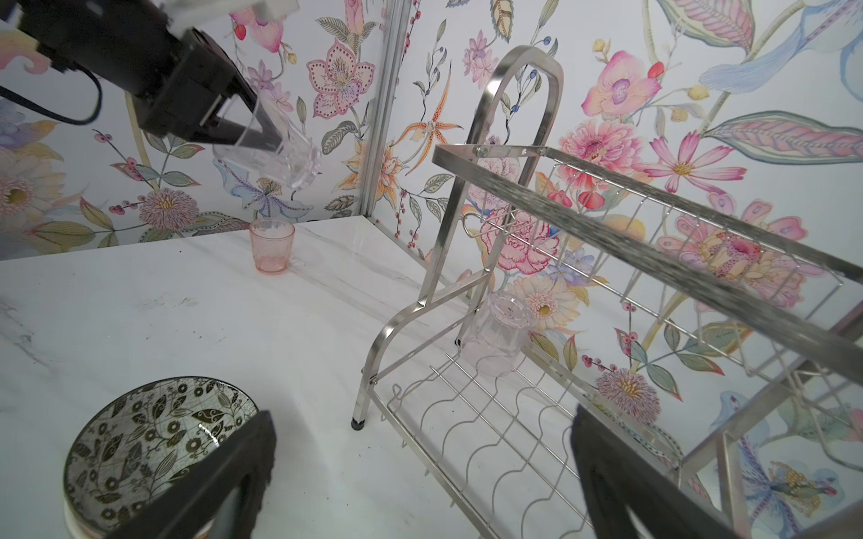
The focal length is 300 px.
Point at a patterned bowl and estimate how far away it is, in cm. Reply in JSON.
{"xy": [151, 435], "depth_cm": 25.5}
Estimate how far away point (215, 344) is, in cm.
41.3
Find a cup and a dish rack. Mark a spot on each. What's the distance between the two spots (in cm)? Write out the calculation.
Cup: pixel (496, 335), depth ~ 41.5 cm
Dish rack: pixel (483, 429), depth ~ 41.8 cm
Offset in the image plane ~ 12.4 cm
Depth offset = 41.8 - 41.5 = 0.3 cm
Total distance = sqrt(offset in the image plane**2 + depth offset**2) = sqrt(12.4**2 + 0.3**2) = 12.4 cm
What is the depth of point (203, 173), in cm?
60.2
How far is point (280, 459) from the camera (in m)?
0.326
